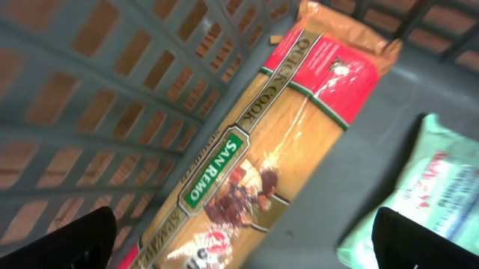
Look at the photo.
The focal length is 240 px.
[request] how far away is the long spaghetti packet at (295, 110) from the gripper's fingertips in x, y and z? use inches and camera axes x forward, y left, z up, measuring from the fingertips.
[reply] [3.6, -1.7, 2.1]
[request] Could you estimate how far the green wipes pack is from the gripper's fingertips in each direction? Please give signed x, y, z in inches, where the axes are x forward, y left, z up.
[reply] [2.6, -5.2, -0.3]
